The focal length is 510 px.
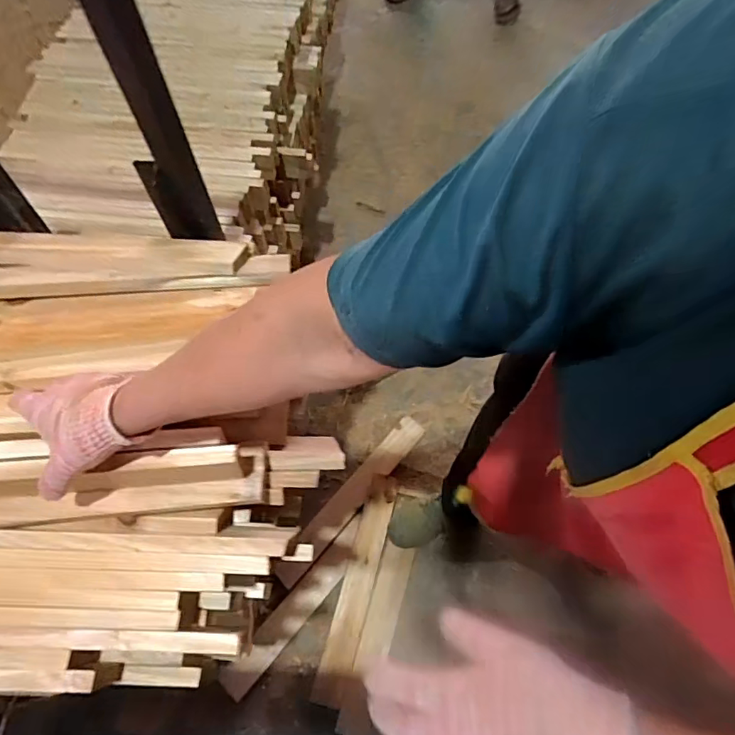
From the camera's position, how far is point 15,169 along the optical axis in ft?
3.31

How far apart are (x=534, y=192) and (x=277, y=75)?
1137 millimetres

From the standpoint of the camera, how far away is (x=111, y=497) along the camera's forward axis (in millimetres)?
568

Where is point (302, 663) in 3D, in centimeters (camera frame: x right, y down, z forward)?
(-14.8, 67.1, 116.3)

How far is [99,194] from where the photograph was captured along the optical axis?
100.8cm

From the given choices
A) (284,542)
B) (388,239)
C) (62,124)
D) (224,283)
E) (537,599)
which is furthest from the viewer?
(537,599)

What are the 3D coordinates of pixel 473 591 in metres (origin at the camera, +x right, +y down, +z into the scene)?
(0.260, 0.548, 1.256)

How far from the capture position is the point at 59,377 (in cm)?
58.5

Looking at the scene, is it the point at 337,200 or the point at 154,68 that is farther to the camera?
the point at 337,200

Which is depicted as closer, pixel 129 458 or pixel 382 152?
pixel 129 458

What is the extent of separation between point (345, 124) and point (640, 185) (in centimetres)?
185.3

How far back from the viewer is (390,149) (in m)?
1.87

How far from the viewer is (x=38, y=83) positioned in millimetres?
1108

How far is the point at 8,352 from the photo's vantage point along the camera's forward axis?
2.031 feet

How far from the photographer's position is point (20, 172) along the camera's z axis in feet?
3.29

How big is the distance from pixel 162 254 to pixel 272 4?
0.94 m

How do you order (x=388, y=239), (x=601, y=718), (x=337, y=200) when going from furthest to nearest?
(x=337, y=200) → (x=601, y=718) → (x=388, y=239)

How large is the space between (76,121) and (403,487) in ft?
3.69

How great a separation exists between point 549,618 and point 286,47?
1.49 meters

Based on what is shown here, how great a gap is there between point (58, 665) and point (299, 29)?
4.596 feet

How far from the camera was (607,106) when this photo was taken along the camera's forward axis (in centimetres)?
18.8

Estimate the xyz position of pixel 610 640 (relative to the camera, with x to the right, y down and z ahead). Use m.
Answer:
(0.554, 0.622, 1.169)

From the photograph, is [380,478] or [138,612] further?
[380,478]
